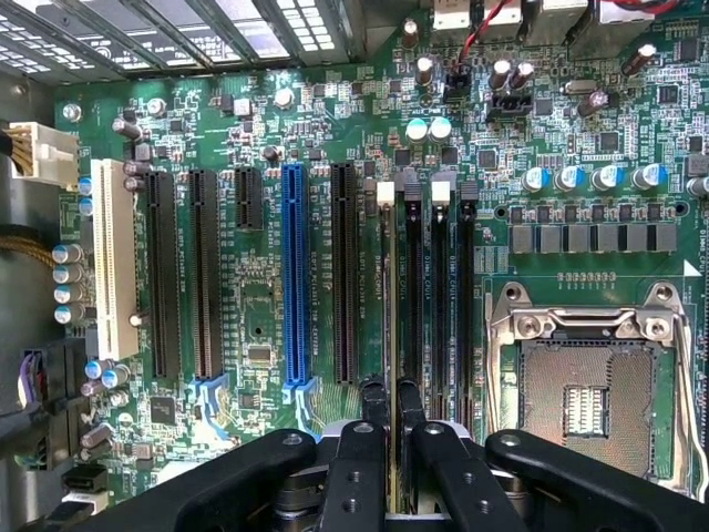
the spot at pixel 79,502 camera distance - 7.9 inches
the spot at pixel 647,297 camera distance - 6.6 inches
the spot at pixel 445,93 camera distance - 6.7 inches
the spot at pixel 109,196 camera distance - 7.2 inches
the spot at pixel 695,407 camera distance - 6.6 inches
